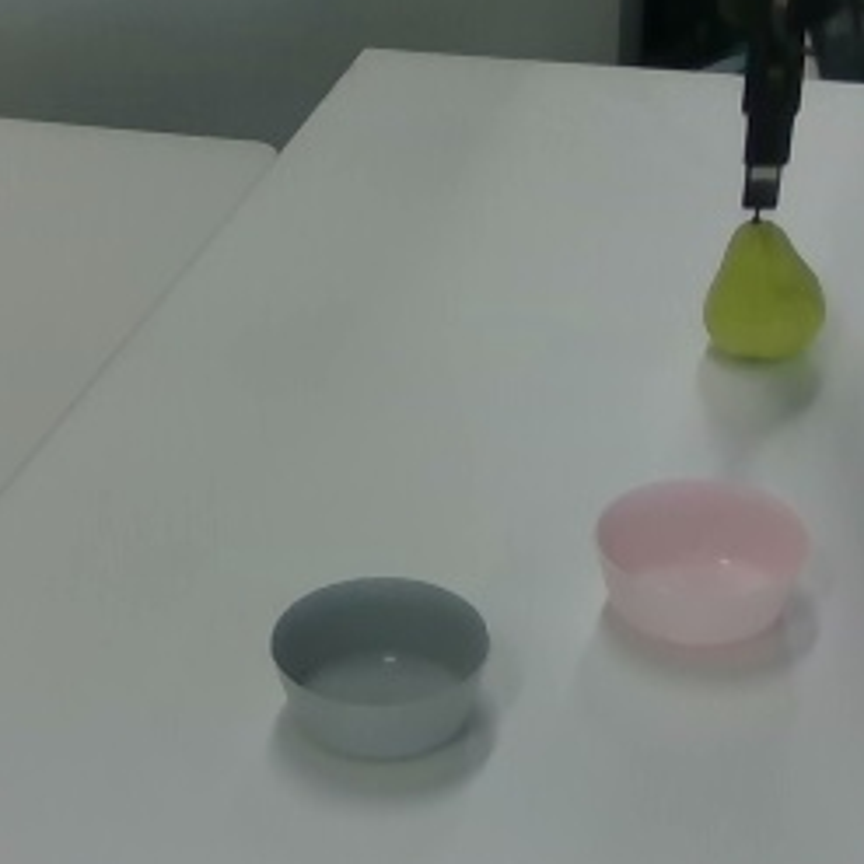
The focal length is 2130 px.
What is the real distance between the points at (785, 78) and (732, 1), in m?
0.059
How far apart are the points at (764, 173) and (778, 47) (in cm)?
7.7
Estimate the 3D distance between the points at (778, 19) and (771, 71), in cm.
3.0
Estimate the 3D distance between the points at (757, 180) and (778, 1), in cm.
11.1
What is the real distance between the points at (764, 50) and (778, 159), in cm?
6.4
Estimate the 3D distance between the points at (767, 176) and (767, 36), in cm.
8.6
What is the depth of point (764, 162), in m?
1.288
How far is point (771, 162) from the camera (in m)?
1.287
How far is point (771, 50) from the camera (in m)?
1.276
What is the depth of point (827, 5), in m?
1.263
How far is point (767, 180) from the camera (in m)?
1.315
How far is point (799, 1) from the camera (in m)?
1.253
